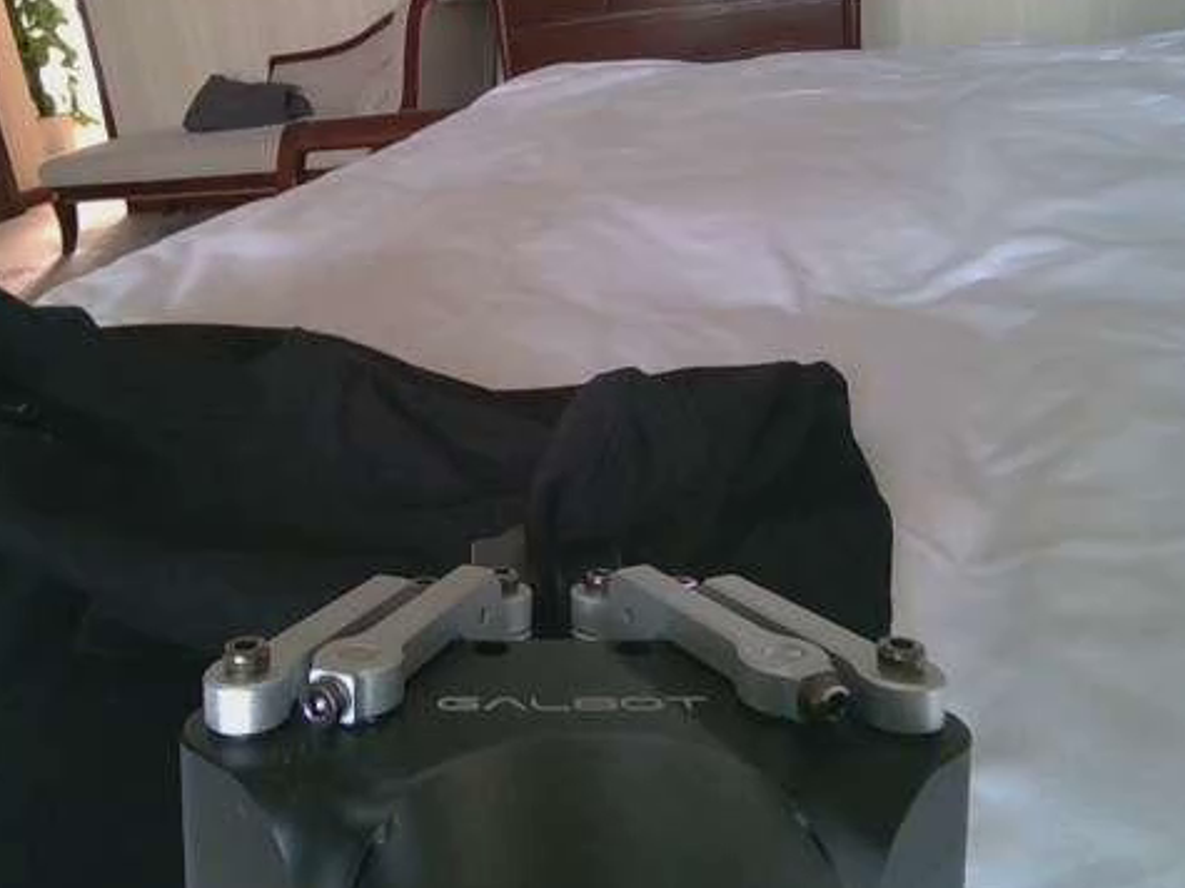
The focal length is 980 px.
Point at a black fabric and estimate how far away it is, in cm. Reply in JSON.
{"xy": [228, 101], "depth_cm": 385.1}
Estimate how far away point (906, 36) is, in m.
3.290
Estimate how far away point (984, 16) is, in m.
3.192
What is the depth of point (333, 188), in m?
1.025
